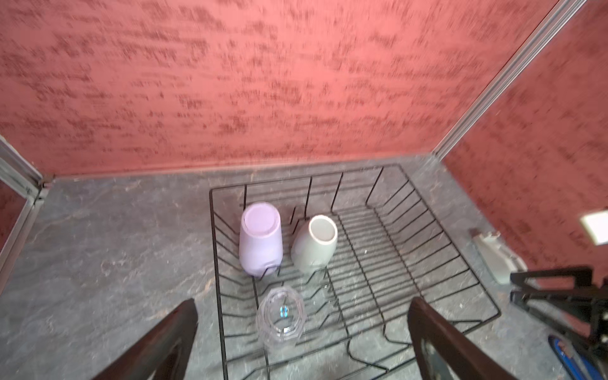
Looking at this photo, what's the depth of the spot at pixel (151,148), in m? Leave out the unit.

0.503

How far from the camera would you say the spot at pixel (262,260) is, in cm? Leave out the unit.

36.7

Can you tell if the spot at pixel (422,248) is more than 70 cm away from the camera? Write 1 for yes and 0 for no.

0

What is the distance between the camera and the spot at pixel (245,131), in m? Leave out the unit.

0.533

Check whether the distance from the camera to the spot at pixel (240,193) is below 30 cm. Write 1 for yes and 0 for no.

0

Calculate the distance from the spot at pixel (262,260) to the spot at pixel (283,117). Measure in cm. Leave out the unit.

32.6

